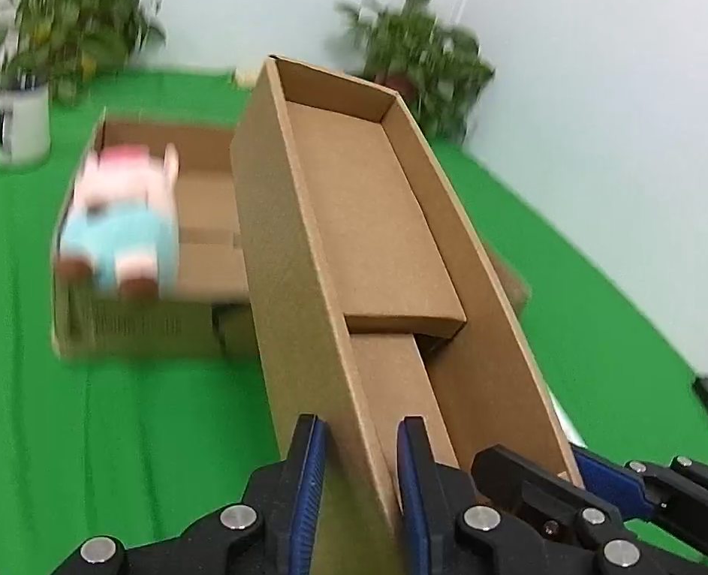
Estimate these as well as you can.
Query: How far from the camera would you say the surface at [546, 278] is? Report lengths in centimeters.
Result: 68.9
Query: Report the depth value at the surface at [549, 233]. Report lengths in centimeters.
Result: 86.8
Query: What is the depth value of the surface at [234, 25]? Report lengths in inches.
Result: 41.9
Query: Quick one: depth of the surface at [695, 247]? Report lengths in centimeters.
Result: 62.7
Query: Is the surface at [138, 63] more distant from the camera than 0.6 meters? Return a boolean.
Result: True
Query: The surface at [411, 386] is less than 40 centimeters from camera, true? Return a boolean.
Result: True
